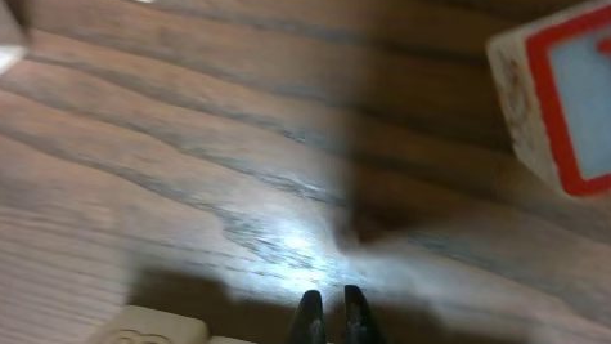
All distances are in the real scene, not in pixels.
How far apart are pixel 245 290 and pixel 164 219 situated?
0.103 feet

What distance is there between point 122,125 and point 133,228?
31 millimetres

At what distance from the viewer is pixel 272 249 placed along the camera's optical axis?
117 mm

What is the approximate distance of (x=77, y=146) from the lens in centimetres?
12.4

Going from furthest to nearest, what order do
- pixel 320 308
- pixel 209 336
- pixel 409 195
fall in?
pixel 209 336 > pixel 409 195 > pixel 320 308

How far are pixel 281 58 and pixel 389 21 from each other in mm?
27

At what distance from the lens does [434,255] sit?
10.7 centimetres

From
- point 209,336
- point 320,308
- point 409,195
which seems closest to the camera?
point 320,308

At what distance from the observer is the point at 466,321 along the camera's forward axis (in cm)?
10.9

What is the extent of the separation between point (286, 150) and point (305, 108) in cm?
1.2

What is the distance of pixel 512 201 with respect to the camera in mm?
99

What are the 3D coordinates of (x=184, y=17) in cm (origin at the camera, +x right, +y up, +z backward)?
(-3.1, 3.9, -10.7)

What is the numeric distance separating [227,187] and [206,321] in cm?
4.4

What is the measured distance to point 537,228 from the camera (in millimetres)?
99

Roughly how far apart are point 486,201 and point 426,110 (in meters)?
0.027

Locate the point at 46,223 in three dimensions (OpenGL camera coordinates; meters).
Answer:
(-0.081, -0.016, -0.133)

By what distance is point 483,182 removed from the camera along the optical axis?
0.326ft

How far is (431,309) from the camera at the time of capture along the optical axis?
0.362ft

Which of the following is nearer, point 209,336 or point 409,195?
point 409,195

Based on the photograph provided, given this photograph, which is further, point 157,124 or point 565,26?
point 157,124

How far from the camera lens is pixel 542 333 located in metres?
0.105

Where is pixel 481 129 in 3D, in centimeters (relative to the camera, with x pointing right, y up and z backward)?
(4.2, 1.0, -9.7)
